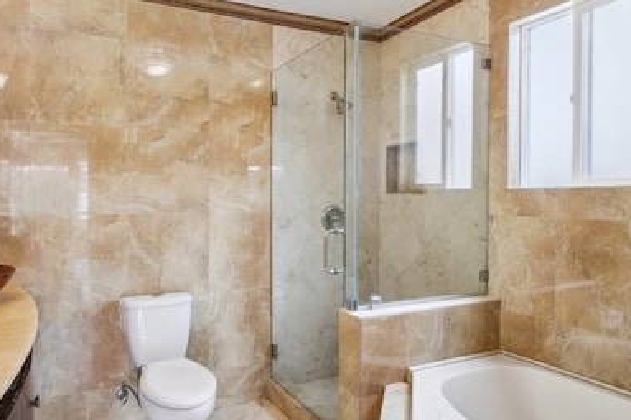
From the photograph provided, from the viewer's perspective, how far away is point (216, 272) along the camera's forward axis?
2543mm

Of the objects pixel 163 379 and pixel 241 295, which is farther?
pixel 241 295

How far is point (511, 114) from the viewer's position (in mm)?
2373

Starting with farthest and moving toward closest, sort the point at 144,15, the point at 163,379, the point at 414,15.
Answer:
the point at 414,15, the point at 144,15, the point at 163,379

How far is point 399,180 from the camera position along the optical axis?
111 inches

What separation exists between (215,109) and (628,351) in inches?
88.0

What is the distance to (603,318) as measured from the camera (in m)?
2.02

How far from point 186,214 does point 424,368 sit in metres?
1.46

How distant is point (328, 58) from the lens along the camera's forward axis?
2.71 meters

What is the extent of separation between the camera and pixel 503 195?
7.86 feet

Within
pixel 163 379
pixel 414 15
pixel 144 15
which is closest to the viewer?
pixel 163 379

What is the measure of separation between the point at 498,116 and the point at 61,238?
93.4 inches

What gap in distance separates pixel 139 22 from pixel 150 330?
170 centimetres

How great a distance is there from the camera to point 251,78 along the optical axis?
8.71ft

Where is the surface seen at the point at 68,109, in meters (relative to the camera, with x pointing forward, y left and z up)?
(2.07, 1.31, 0.53)

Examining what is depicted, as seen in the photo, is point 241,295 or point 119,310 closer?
point 119,310

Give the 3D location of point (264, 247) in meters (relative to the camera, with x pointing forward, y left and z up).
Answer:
(2.72, 0.35, -0.24)

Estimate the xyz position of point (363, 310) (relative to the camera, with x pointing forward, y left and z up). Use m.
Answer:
(2.05, -0.20, -0.46)

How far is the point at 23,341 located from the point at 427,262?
6.82 ft

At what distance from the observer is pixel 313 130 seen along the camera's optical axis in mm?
2777

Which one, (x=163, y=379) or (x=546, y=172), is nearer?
(x=163, y=379)

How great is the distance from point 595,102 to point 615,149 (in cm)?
24

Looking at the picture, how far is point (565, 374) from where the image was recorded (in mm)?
2127
